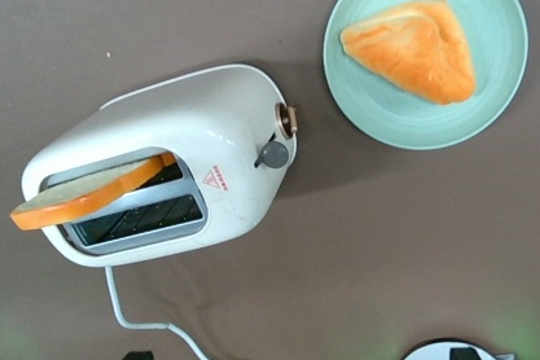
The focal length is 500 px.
The toast width, in millimetres? Just the number. Answer: 95
Please tell me the depth of the bread as seen from the camera. In millimetres, please. Just the number. Answer: 371
Please give distance of the red sticker at column 216, row 176 from the small grey button at column 272, row 157. In millimetres, please. Just the number. Answer: 49
Which one is closer to the lens, the small grey button or the plate, in this image? Answer: small grey button
